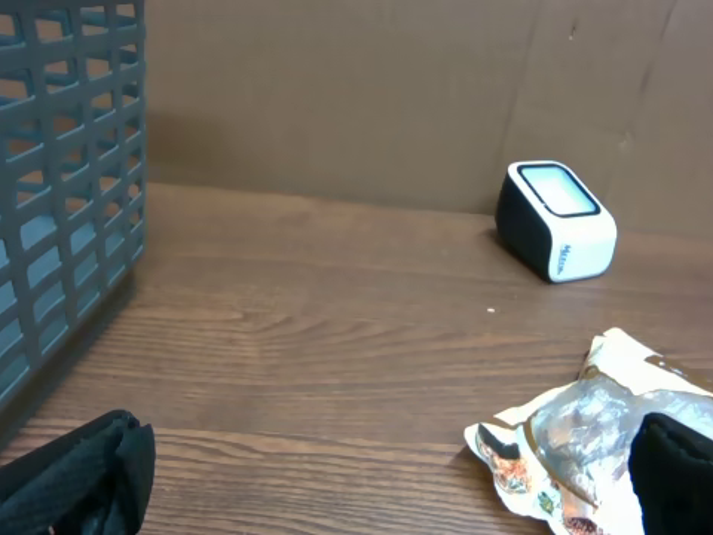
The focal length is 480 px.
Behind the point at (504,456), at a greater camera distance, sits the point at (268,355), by 79 mm.
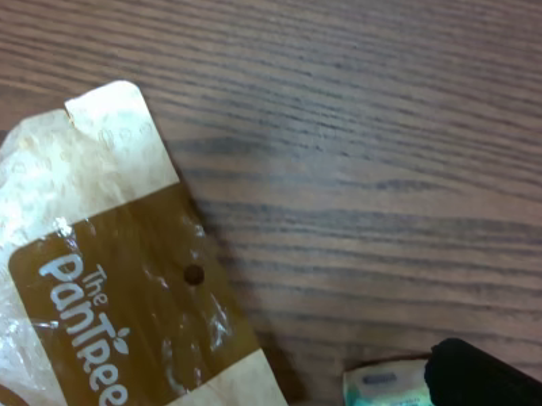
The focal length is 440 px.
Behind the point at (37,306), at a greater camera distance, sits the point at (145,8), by 32 mm.
